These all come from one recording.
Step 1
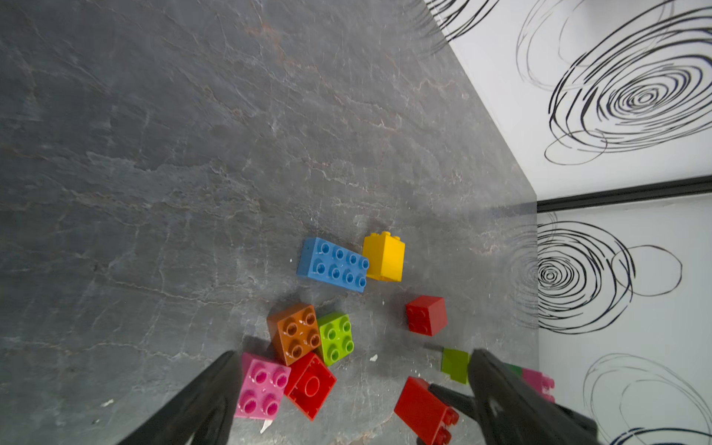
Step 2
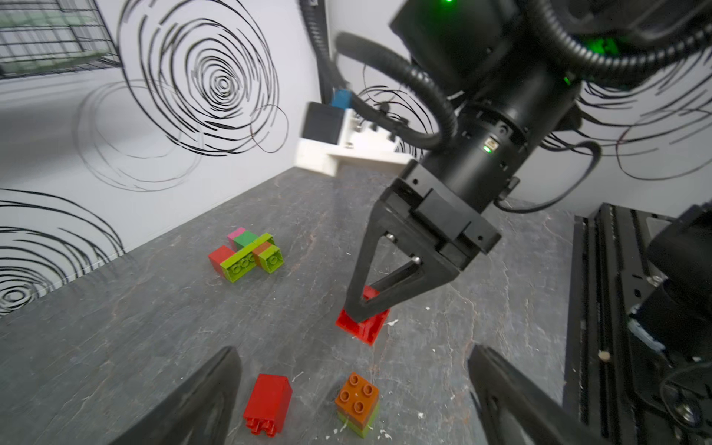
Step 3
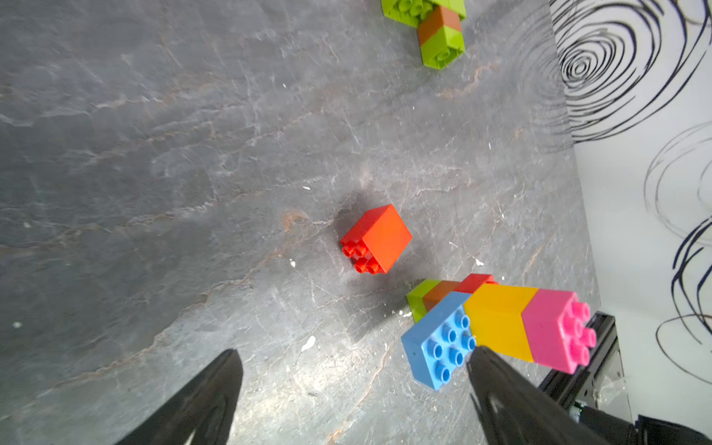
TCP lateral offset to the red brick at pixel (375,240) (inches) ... 0.6 to the right
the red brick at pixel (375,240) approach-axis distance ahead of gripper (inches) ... 3.6
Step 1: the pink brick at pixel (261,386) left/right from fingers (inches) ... 2.4 to the left
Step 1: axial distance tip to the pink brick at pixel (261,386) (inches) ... 1.6
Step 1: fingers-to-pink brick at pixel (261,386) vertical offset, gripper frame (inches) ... 3.0 down
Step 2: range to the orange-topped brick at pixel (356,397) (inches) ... 9.4
